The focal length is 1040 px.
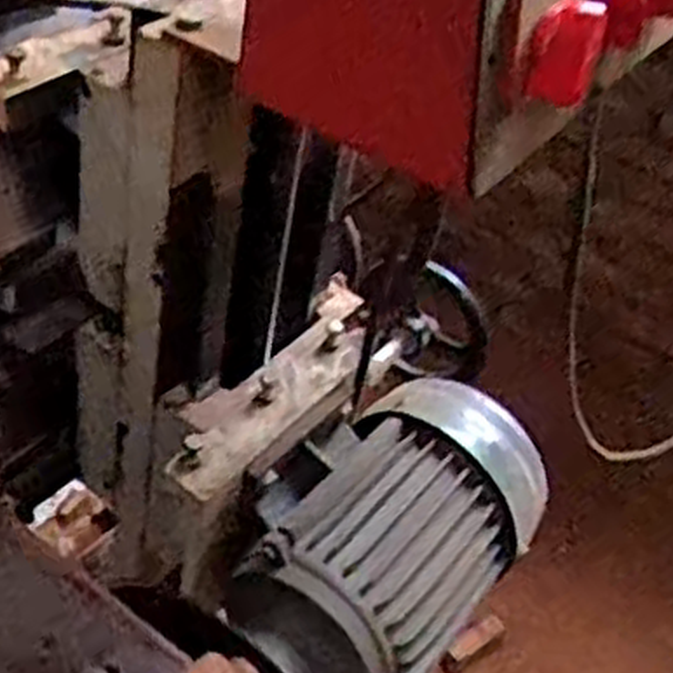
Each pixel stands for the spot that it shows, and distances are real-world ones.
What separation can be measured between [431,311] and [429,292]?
0.023 meters

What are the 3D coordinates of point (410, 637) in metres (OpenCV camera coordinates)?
(0.051, 0.211, 0.745)

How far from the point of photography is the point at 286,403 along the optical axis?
0.824m

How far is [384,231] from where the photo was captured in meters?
1.010

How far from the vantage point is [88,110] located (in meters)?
0.675

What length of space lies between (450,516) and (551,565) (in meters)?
0.821

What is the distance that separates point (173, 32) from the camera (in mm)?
603

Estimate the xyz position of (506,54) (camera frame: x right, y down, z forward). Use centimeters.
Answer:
(8.0, -13.3, 49.0)

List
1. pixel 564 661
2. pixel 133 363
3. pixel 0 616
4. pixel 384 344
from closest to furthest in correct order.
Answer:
pixel 0 616 < pixel 133 363 < pixel 384 344 < pixel 564 661

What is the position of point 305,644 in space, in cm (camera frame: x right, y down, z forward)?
(-2.2, 21.4, 73.8)

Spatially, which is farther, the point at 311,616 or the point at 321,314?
the point at 321,314

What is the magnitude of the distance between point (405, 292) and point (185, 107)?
17.60 inches

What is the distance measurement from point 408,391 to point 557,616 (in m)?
0.854

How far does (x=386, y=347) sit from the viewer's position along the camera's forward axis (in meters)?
1.074

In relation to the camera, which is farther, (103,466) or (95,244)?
(103,466)

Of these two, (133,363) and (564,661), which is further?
(564,661)

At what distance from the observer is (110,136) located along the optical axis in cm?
67.5

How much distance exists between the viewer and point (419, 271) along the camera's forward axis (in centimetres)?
99.9

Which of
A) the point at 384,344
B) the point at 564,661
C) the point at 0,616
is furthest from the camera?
the point at 564,661

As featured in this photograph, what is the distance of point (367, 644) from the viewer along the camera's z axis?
721 mm

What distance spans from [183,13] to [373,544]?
39.4 cm

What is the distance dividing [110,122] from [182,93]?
73 mm

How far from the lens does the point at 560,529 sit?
5.085 ft
